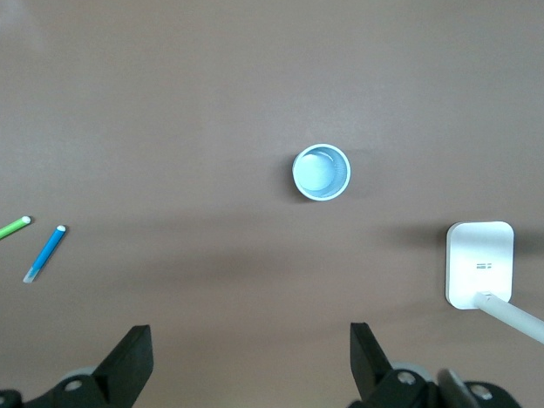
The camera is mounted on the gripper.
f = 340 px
What depth would a depth sensor at the camera report for the green marker at (10, 228) (meters)?
The z-distance from the camera to the green marker at (10, 228) is 0.634 m.
Work out how far the blue marker at (44, 254) is from the camera's viewpoint. [meters]
The image puts the blue marker at (44, 254) at a depth of 0.641 m.
Please estimate how far the green marker at (10, 228) lies from the light blue cup at (322, 172). [meters]
A string stretched from the green marker at (10, 228) to the light blue cup at (322, 172) would measure 0.598 m.
what depth is the light blue cup at (322, 172) at
[meters]
The camera sees the light blue cup at (322, 172) at a depth of 0.624 m.
In three-dimensional space, how far apart are the spot at (318, 101) and the blue marker at (44, 254) (meters)?
The spot at (318, 101) and the blue marker at (44, 254) are 0.592 m apart.
